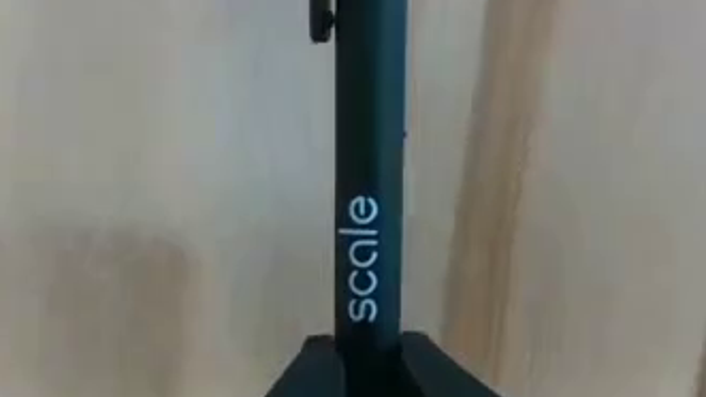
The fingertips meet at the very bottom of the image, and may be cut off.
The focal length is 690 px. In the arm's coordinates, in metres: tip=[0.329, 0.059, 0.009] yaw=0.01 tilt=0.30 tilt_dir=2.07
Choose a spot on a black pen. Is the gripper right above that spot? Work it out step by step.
Black pen: at (363, 129)
Where the gripper would land: (388, 359)
Error right in the picture: about -0.002 m
Error up in the picture: about 0.037 m
Picture right, in the arm's axes = (cos(yaw), sin(yaw)) = (cos(0.01), sin(0.01)) = (1.000, 0.010)
Picture up, in the arm's axes = (-sin(yaw), cos(yaw)) = (-0.010, 1.000)
Move = error right * picture right + error up * picture up = -0.002 * (1.000, 0.010) + 0.037 * (-0.010, 1.000) = (-0.002, 0.037) m
New position = tip + move = (0.329, 0.059) + (-0.002, 0.037) = (0.327, 0.096) m
Distance to move = sqrt((-0.002)^2 + 0.037^2) = 0.037 m
Lined up (within 0.02 m)? 0.037 >= 0.02, so no
